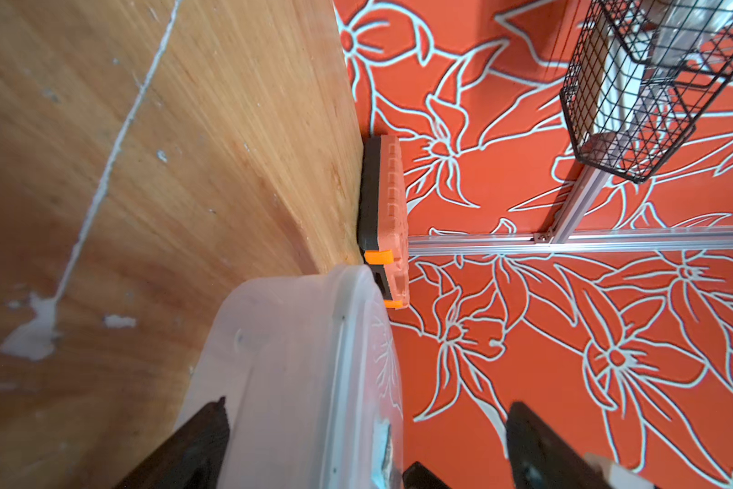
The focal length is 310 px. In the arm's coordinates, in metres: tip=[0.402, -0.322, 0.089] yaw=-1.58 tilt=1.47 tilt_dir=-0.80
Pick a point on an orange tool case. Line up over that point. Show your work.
Orange tool case: pixel (383, 190)
Spot straight below the gripper: (345, 417)
Error right in the picture ≈ 0.286 m
Error up in the picture ≈ 0.216 m
Picture right, in the arm's axes = (cos(yaw), sin(yaw)) = (cos(-1.58), sin(-1.58)) = (-0.009, -1.000)
Picture up, in the arm's axes = (-sin(yaw), cos(yaw)) = (1.000, -0.009)
Move = error right * picture right + error up * picture up = 0.286 * (-0.009, -1.000) + 0.216 * (1.000, -0.009) = (0.213, -0.288) m
New position = tip + move = (0.402, -0.322) + (0.213, -0.288) = (0.615, -0.610) m
Length of the move = sqrt(0.213^2 + (-0.288)^2) = 0.358 m
Lined up before the move (within 0.02 m)? 0.358 >= 0.02, so no
